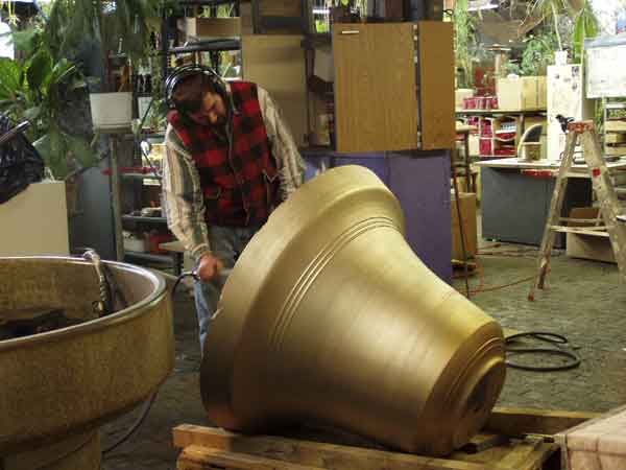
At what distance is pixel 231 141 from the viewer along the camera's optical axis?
3.45 metres

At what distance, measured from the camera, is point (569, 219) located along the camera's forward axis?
6539 millimetres

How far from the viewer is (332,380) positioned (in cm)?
231

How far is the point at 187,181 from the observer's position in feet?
11.3

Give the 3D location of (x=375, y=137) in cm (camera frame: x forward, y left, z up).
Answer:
(548, -38, 60)

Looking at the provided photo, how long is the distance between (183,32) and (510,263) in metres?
3.22

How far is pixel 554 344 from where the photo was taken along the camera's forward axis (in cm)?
493

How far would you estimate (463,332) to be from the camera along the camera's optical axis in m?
2.24

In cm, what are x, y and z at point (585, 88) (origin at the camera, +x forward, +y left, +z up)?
(1005, -310, 166)

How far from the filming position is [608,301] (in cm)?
584

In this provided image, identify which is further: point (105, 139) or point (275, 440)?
point (105, 139)

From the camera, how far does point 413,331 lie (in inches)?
88.2

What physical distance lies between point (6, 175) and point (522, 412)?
3.90 metres

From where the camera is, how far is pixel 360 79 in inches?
212

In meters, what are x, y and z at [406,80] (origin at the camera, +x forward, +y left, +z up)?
(5.53, -0.58, 0.96)

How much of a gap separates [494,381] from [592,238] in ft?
16.7

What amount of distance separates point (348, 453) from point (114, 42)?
4797mm

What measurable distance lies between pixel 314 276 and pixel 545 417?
0.87 metres

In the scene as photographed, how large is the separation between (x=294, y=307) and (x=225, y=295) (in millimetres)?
182

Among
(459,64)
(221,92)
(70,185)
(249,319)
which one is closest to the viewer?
(249,319)

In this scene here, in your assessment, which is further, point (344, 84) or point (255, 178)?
point (344, 84)

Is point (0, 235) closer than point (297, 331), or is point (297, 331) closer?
point (297, 331)

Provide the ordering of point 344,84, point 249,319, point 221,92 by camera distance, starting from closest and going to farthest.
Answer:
point 249,319, point 221,92, point 344,84
